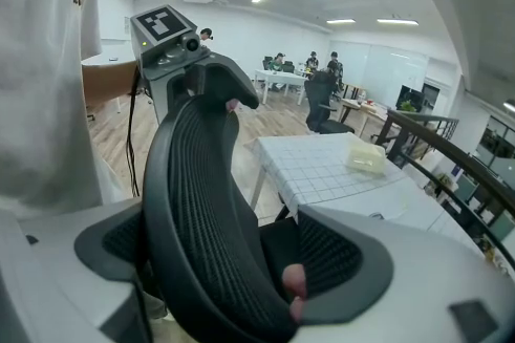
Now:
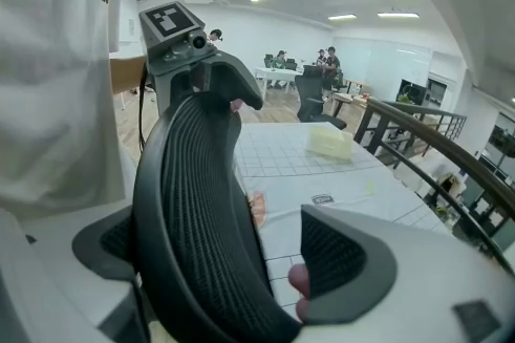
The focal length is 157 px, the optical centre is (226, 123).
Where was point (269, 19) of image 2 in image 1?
[267, 21]
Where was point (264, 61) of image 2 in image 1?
[263, 63]
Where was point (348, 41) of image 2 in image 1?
[345, 45]
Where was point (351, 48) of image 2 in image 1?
[348, 52]
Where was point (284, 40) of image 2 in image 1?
[281, 42]
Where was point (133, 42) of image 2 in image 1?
[128, 41]
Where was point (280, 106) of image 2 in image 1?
[281, 109]
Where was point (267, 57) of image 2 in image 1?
[266, 59]
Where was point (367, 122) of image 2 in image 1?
[386, 132]
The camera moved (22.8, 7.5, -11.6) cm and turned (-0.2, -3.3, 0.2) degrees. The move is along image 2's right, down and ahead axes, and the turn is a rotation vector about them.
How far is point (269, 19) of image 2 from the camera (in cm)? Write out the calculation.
In image 1: (267, 21)
Lens distortion: too large to triangulate
Depth ≈ 505.3 cm
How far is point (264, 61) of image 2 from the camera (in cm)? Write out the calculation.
In image 1: (263, 63)
Lens distortion: small
Corrected for the turn = (263, 63) rotated by (0.2, 3.3, -0.2) degrees = (273, 61)
Shift in x = 273 − 264 = 9 px, too small to triangulate
Depth ≈ 539.1 cm
